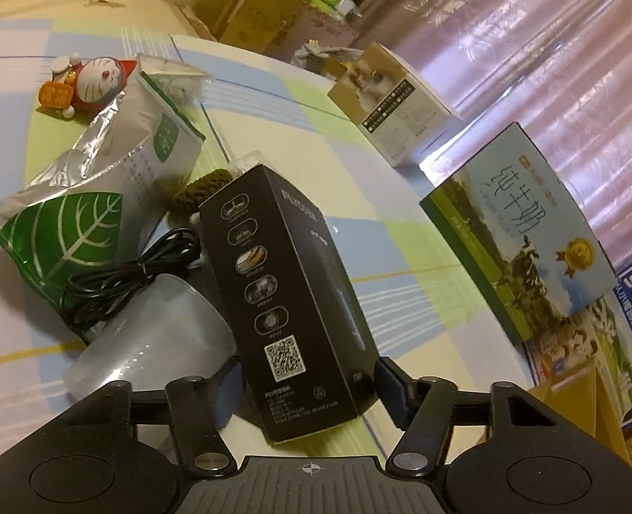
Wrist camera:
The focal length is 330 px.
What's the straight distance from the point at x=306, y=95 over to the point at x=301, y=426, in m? I'd say 0.490 m.
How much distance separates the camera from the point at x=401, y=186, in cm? 50.0 cm, roughly.
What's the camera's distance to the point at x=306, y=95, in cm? Roughly 49.0 cm.
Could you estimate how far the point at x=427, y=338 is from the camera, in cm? The camera is 30.2 cm from the point at x=427, y=338.
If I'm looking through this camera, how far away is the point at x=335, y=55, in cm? It's about 106.5 cm away.
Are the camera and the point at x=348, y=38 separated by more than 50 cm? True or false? true
